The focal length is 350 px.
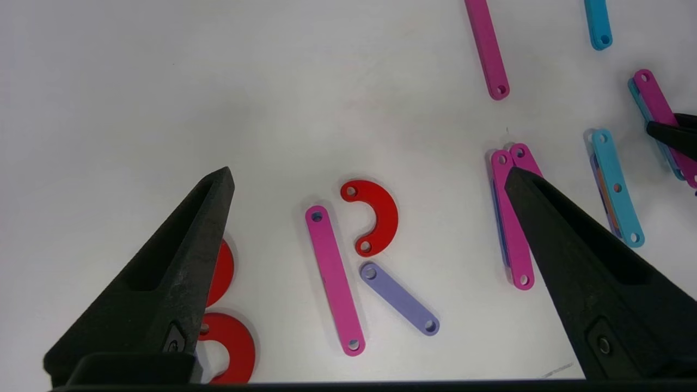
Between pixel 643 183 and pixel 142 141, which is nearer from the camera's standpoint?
pixel 142 141

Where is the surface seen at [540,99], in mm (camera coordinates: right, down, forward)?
(196, -94, 350)

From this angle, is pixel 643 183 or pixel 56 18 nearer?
pixel 56 18

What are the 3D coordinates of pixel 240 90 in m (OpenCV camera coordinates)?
(-0.094, -0.092, 0.315)

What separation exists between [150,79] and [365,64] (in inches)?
7.64

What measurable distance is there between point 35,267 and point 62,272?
22mm

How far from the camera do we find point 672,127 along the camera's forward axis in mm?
330

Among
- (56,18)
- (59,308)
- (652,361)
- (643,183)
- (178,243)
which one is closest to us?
(652,361)

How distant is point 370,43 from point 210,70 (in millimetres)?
149

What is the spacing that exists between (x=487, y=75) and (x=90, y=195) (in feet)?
1.229

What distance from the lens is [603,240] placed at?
0.089m

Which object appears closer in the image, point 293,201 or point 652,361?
point 652,361

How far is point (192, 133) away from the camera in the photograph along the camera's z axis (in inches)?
12.07

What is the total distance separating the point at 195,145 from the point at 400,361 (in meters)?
0.262

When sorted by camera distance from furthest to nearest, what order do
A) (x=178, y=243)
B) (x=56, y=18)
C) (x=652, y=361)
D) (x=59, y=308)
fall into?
(x=56, y=18) → (x=59, y=308) → (x=178, y=243) → (x=652, y=361)

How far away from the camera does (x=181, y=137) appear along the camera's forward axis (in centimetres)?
30.5

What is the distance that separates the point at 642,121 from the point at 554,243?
37.3 centimetres

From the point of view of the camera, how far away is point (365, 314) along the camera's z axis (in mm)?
309

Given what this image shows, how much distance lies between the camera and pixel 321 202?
0.314 metres

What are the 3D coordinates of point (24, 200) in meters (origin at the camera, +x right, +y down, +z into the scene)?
(-0.264, 0.006, 0.287)

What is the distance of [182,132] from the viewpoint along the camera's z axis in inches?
12.03

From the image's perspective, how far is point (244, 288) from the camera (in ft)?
0.981

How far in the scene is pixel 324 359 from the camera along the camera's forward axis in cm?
30.1
